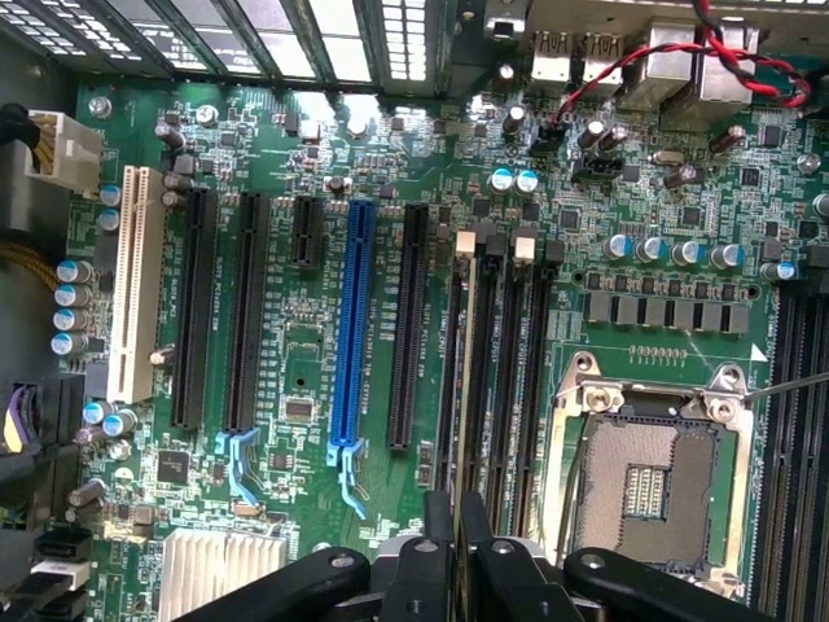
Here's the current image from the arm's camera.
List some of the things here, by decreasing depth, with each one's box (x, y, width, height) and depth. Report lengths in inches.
cylindrical capacitor: [67, 478, 39, 30], 7.6 in
black expansion slot: [223, 192, 46, 241], 7.6 in
black expansion slot: [171, 188, 47, 242], 7.5 in
black expansion slot: [387, 203, 42, 248], 7.5 in
cylindrical capacitor: [56, 259, 37, 25], 7.4 in
cylindrical capacitor: [54, 284, 38, 23], 7.4 in
cylindrical capacitor: [51, 332, 37, 24], 7.4 in
cylindrical capacitor: [154, 123, 31, 26], 7.4 in
blue expansion slot: [326, 200, 51, 318], 7.3 in
cylindrical capacitor: [602, 235, 29, 25], 7.3 in
cylindrical capacitor: [488, 168, 25, 26], 7.3 in
cylindrical capacitor: [635, 237, 29, 26], 7.3 in
cylindrical capacitor: [710, 244, 34, 26], 7.3 in
cylindrical capacitor: [759, 262, 38, 20], 7.2 in
white PCI slot: [108, 166, 58, 237], 7.2 in
cylindrical capacitor: [503, 105, 23, 30], 7.2 in
cylindrical capacitor: [576, 121, 29, 28], 7.1 in
cylindrical capacitor: [598, 126, 30, 26], 7.1 in
cylindrical capacitor: [663, 165, 34, 24], 7.1 in
cylindrical capacitor: [709, 124, 37, 30], 7.1 in

